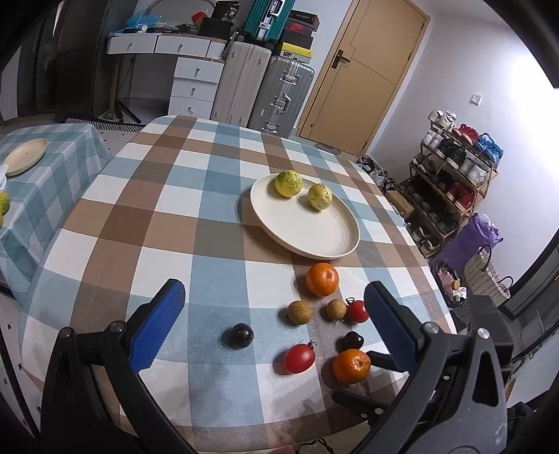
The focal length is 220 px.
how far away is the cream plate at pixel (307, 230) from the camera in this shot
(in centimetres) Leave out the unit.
41.6
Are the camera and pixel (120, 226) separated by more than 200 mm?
yep
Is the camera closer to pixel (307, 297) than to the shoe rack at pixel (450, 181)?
yep
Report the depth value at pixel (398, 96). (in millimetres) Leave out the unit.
2295
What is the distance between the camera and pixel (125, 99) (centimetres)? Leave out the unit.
172.6
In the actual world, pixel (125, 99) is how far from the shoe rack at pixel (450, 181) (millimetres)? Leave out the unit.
3441
